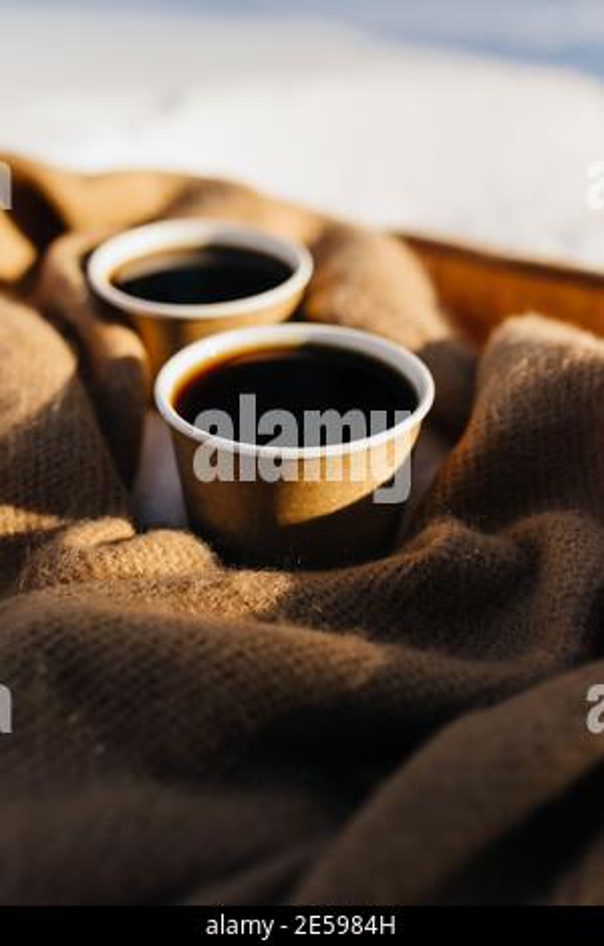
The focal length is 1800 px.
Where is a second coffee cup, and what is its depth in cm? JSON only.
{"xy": [198, 280], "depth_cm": 62.4}
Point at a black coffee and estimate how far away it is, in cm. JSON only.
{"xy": [298, 393], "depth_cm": 54.2}
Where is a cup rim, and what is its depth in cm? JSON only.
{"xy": [292, 339], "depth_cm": 55.5}
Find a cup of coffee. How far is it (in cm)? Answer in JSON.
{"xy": [294, 439], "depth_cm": 51.2}
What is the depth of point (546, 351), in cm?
56.4
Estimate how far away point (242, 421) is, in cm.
52.4
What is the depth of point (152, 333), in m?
0.585
